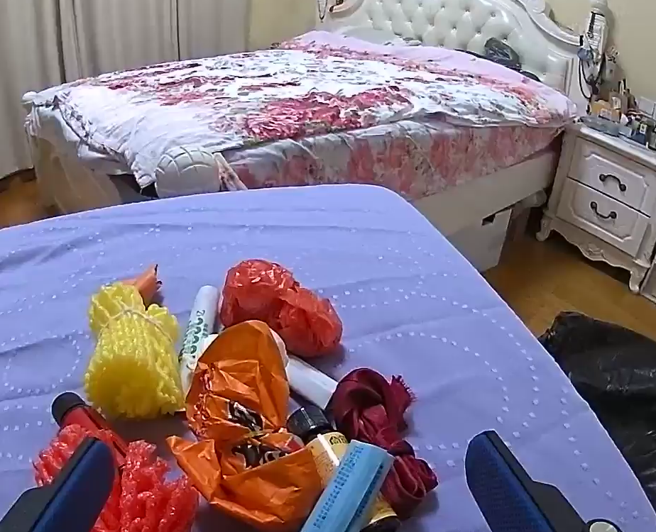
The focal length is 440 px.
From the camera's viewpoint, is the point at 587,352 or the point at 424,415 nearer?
the point at 424,415

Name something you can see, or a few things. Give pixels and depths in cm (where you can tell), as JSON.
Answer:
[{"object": "small brown bottle", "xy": [325, 447]}, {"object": "dark red ribbon", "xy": [382, 426], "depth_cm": 19.0}, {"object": "yellow foam net", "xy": [130, 359]}, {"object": "orange wrapper", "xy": [243, 433], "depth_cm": 16.0}, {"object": "crumpled red bag", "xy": [279, 306], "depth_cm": 23.9}, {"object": "floral cover", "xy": [297, 107], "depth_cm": 82.7}]

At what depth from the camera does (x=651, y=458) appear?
34.5 cm

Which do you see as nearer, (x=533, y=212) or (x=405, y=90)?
(x=405, y=90)

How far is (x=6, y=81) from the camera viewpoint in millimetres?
1946

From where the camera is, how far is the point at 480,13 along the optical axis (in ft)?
6.338

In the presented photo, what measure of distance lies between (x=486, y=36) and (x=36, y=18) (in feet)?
8.427

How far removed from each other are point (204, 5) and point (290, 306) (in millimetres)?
3191

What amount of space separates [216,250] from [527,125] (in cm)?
129.9

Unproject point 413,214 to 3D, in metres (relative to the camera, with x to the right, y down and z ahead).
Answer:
(0.085, -0.052, 0.427)

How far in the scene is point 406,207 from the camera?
0.442m

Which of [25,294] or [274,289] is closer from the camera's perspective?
[274,289]

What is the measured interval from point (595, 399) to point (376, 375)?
0.339 metres

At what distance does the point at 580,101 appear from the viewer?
68.51 inches

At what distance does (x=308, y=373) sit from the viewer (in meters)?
0.225

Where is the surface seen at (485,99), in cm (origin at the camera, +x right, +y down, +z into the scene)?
(49.1, -52.2, 121.9)

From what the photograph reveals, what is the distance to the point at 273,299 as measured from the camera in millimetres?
240

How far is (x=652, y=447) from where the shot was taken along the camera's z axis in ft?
1.152
